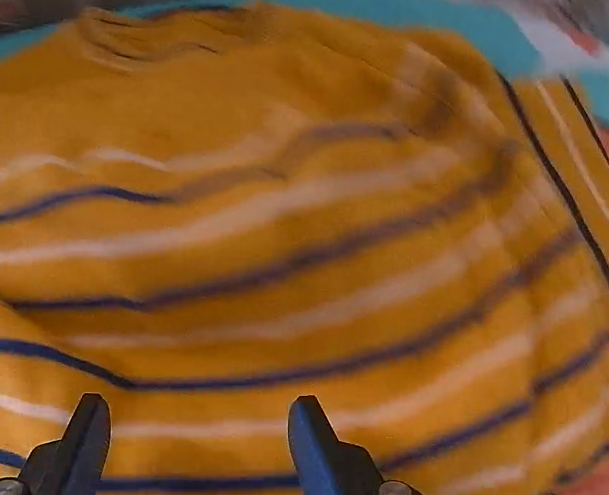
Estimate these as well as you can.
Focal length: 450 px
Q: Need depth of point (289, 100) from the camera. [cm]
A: 19.8 centimeters
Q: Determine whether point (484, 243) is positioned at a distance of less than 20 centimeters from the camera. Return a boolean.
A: true
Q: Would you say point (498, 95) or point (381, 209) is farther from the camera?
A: point (498, 95)
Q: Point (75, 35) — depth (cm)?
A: 25.3 centimeters
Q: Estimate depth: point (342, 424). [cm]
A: 14.3 centimeters
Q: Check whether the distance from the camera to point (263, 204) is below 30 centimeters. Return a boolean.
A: true
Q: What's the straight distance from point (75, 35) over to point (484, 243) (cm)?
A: 27.6 centimeters
